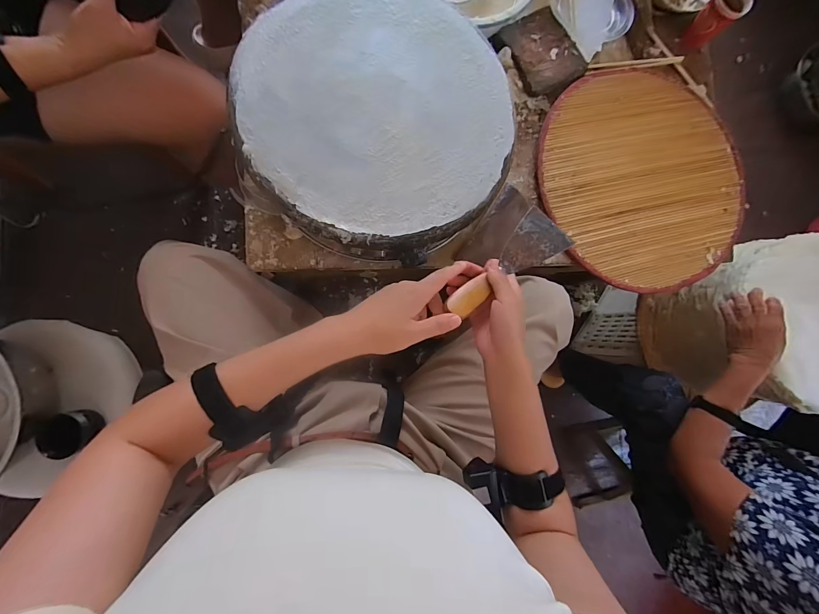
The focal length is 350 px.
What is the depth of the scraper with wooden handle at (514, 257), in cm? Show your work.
Edge pixels: (552, 221), (461, 319)
Physical size ~ 15.9 cm
Size in the image = sqrt((552 - 461)**2 + (319 - 221)**2) = 134 px
Depth = focal length * physical size / size in the image = 350 * 15.9 / 134 = 41.5 cm
